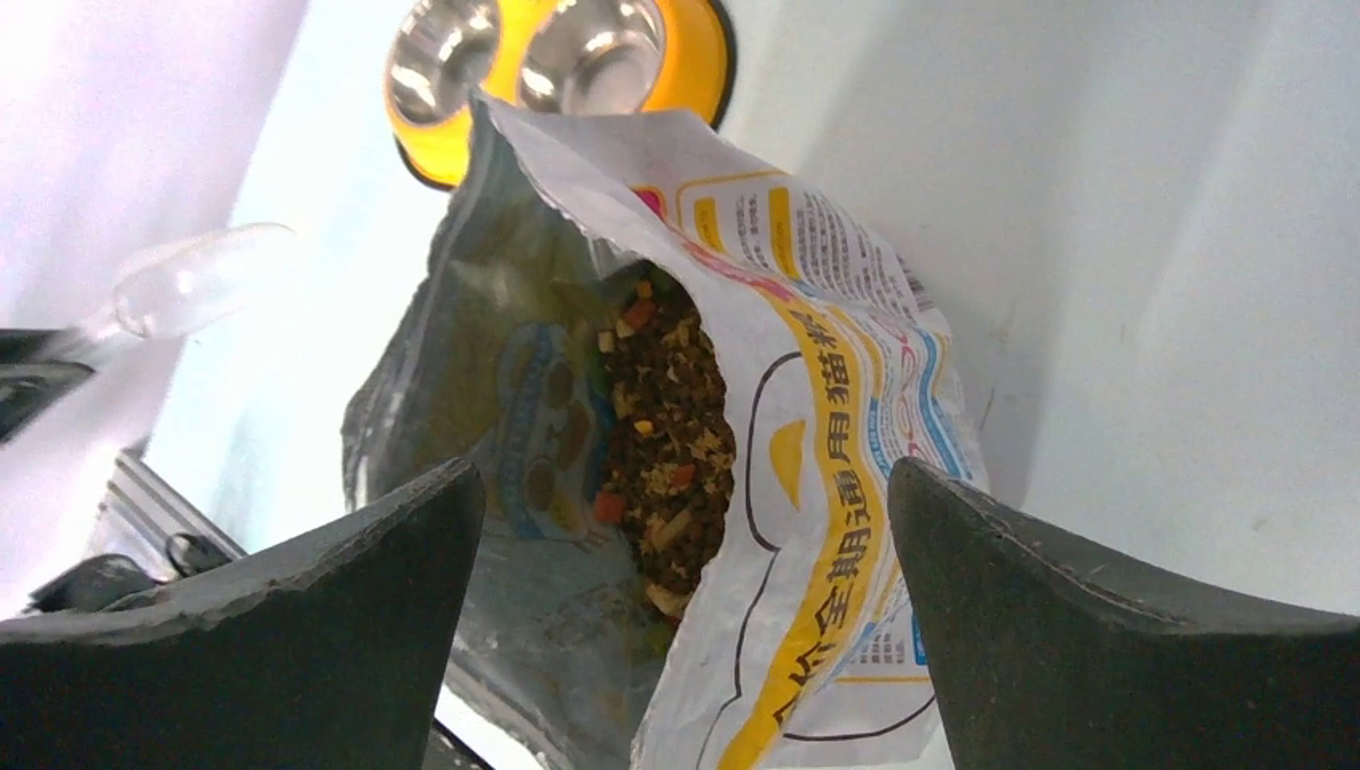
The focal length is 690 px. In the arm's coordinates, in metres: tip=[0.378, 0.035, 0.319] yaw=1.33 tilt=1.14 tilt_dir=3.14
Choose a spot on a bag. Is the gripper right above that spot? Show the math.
Bag: at (597, 199)
Where the gripper would land: (918, 502)
Error right in the picture ~ -0.043 m
Error up in the picture ~ 0.084 m
Picture right, in the arm's axes = (cos(yaw), sin(yaw)) = (cos(1.33), sin(1.33)) = (0.238, 0.971)
Picture up, in the arm's axes = (-sin(yaw), cos(yaw)) = (-0.971, 0.238)
Move = error right * picture right + error up * picture up = -0.043 * (0.238, 0.971) + 0.084 * (-0.971, 0.238) = (-0.092, -0.022) m
Target = tip + move = (0.378, 0.035) + (-0.092, -0.022) = (0.286, 0.013) m
Distance to move = sqrt((-0.092)**2 + (-0.022)**2) = 0.095 m
Lined up (within 0.02 m)? 0.095 >= 0.02, so no
